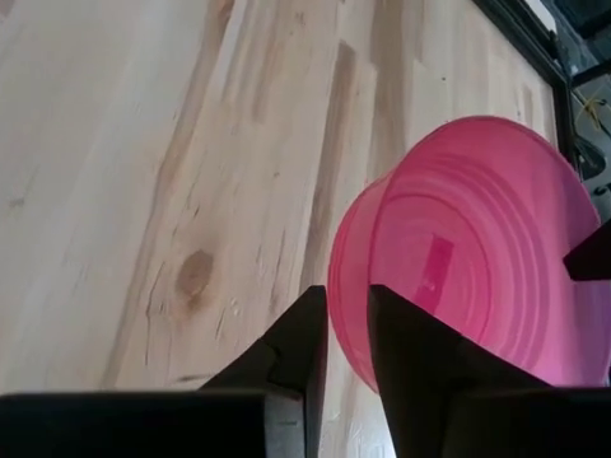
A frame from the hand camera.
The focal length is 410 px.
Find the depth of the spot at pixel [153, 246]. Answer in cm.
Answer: 20.6cm
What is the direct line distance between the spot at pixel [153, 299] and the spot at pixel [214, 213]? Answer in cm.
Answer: 5.7cm
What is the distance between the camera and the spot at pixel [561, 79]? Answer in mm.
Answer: 608mm
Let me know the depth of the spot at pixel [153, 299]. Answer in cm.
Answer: 20.0cm
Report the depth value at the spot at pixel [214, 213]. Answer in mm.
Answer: 231mm
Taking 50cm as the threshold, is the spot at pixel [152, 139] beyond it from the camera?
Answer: nope
